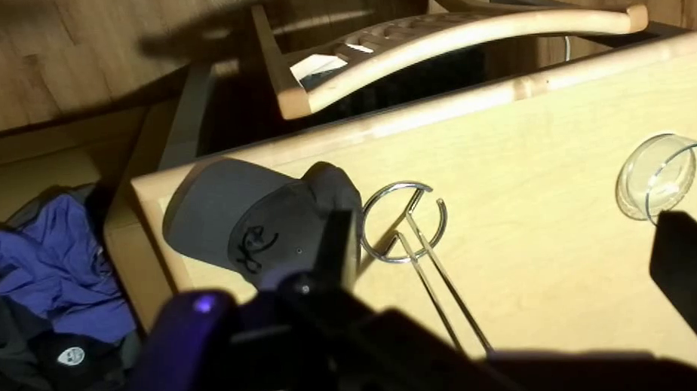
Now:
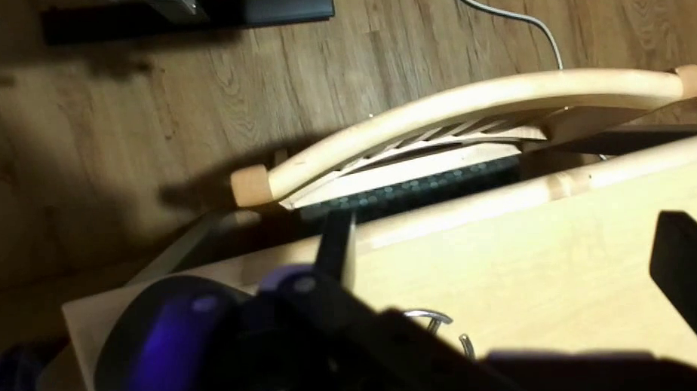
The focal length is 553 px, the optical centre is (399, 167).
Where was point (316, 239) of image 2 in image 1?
[331, 130]
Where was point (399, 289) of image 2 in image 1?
[394, 167]
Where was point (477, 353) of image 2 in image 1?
[448, 212]
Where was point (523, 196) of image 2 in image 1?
[494, 96]
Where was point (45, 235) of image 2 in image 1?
[32, 83]
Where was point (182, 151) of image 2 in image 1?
[159, 4]
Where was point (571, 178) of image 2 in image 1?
[532, 82]
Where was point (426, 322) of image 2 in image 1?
[413, 191]
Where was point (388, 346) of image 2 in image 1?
on the gripper
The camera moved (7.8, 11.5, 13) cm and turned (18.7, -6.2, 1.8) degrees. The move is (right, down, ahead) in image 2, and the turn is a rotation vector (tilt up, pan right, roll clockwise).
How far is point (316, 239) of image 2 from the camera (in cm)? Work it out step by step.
In image 1: (331, 130)
Lens distortion: small
Without the rotation = (331, 130) rotated by (-18.7, 6.2, -1.8) degrees = (392, 315)
Disparity in x = 392 - 316 = 76 px
Pixels from centre = 392 - 399 = -7 px
Depth = (focal length × move right - pixels from centre × move ahead) / disparity = (553 × 7.8 - (-7) × 13) / 76 = (4313.4 - (-91)) / 76 = 4404.4 / 76 = 58.0 cm
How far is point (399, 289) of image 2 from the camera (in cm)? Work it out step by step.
In image 1: (394, 167)
Lens distortion: small
Without the rotation = (394, 167) rotated by (-18.7, 6.2, -1.8) degrees = (459, 354)
Disparity in y = 354 - 289 = 65 px
Pixels from centre = 354 - 167 = 187 px
Depth = (focal length × move down - pixels from centre × move ahead) / disparity = (553 × 11.5 - 187 × 13) / 65 = (6359.5 - 2431) / 65 = 3928.5 / 65 = 60.4 cm
